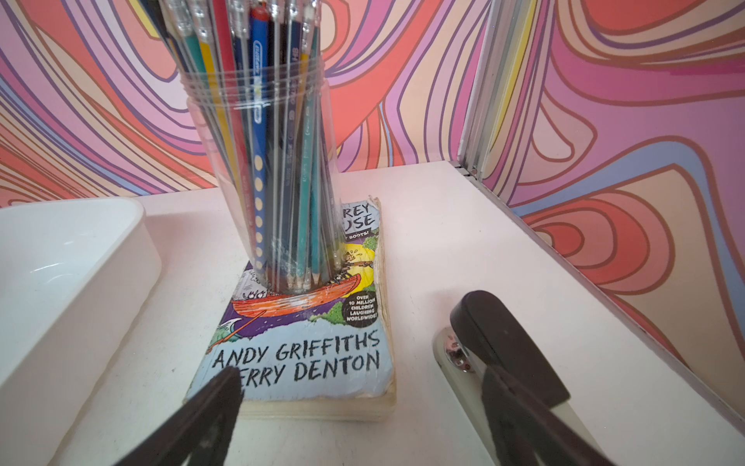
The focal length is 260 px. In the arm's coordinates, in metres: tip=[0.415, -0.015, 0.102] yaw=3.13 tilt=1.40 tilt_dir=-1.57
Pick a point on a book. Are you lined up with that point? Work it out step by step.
Book: at (309, 346)
Where the gripper would land if lowered straight down: (359, 464)
Offset right in the picture ≈ -0.034 m
Offset up in the picture ≈ 0.053 m
Picture right, in the arm's axes = (cos(yaw), sin(yaw)) = (cos(3.13), sin(3.13)) = (-1.000, 0.012)
Picture up, in the arm's axes = (-sin(yaw), cos(yaw)) = (-0.012, -1.000)
Move = offset right × picture right + offset up × picture up = -0.034 × (-1.000, 0.012) + 0.053 × (-0.012, -1.000) = (0.033, -0.053) m
Goal = tip + move = (0.415, -0.015) + (0.033, -0.053) = (0.448, -0.068) m
Distance to move = √(0.033² + (-0.053)²) = 0.062 m
Lined up (within 0.02 m)? 0.062 ≥ 0.02, so no
